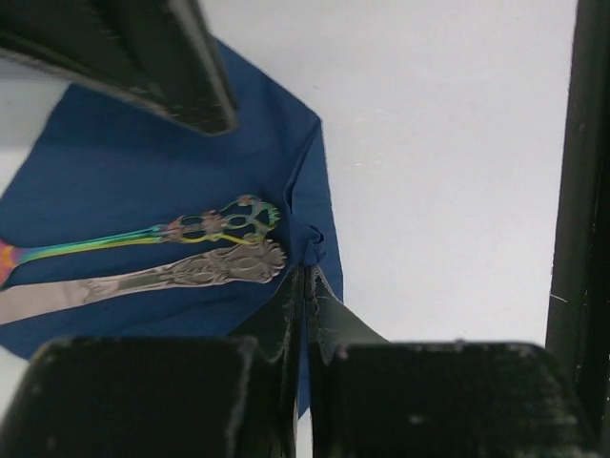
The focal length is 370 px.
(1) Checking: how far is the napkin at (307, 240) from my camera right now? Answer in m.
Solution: The napkin at (307, 240) sits about 0.172 meters away.
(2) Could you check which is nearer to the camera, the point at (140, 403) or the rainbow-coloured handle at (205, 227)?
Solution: the point at (140, 403)
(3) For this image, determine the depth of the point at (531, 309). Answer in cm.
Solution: Estimated at 22.2 centimeters.
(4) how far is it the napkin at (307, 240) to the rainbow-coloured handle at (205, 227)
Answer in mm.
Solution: About 58 millimeters apart.
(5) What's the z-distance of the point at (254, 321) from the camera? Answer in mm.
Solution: Around 91 millimeters.
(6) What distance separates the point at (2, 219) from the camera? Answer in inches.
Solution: 7.5 inches from the camera.
